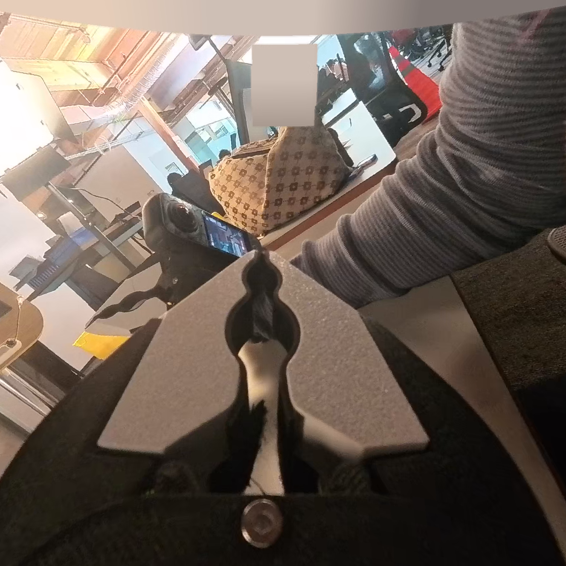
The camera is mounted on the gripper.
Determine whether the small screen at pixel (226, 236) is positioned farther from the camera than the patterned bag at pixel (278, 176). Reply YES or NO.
NO
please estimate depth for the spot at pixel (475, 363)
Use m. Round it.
The depth is 0.18 meters.
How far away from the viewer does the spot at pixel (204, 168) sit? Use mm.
About 4627 millimeters from the camera.
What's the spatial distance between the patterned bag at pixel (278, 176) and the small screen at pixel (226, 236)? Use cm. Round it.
About 38 centimeters apart.
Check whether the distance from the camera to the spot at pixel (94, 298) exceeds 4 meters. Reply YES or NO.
NO
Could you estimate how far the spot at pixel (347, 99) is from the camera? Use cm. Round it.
Close to 208 centimeters.
